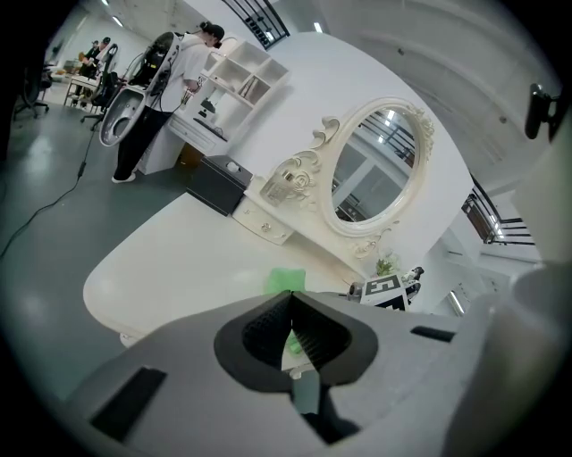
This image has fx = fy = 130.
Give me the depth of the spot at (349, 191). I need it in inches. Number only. 118.2
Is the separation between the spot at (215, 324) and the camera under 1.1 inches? no
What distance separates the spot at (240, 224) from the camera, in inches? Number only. 13.9
